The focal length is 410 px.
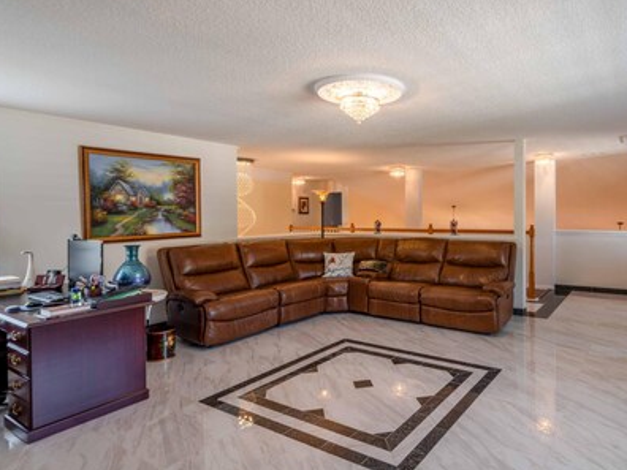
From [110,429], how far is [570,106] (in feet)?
14.2

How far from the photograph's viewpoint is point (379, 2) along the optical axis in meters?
1.83

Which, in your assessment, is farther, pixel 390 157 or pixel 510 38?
pixel 390 157

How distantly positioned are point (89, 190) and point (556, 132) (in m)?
5.24

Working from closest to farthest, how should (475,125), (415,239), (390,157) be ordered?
(475,125) → (415,239) → (390,157)

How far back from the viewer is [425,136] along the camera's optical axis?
16.6 ft

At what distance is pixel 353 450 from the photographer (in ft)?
7.92

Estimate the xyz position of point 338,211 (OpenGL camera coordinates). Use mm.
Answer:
(469, 398, -6785)

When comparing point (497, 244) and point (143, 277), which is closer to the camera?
point (143, 277)

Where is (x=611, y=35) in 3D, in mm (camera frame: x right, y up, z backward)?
(1646, 1101, -1963)

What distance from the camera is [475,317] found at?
4338mm

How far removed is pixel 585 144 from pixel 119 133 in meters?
5.90

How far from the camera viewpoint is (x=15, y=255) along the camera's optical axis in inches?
172

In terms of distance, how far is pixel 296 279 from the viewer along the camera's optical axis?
580 centimetres

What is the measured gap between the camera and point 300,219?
11.1 m

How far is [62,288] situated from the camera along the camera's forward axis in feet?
11.9

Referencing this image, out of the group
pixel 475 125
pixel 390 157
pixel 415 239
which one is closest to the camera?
pixel 475 125

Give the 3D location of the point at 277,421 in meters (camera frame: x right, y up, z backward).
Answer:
(-0.19, -1.21, -2.82)

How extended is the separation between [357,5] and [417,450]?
2397 mm

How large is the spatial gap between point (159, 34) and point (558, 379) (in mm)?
3681

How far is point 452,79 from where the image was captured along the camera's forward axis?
9.29 ft

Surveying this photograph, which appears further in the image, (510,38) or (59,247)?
(59,247)

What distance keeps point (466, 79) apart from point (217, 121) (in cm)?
263
